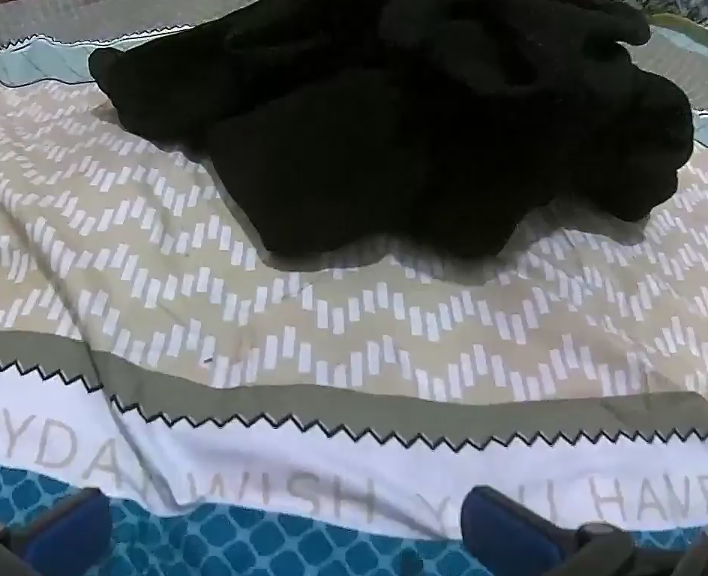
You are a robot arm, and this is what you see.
(1) What distance is there between the surface at <284, 113> and the surface at <76, 143>? Tell me briefly.
Solution: roughly 0.143 m
(2) Say how far the surface at <160, 518> is from the surface at <178, 443>. Tell me briefly.
Solution: Just about 0.029 m.
(3) Please determine whether the surface at <160, 518> is closer to the camera than the surface at <412, 364>.
Solution: Yes
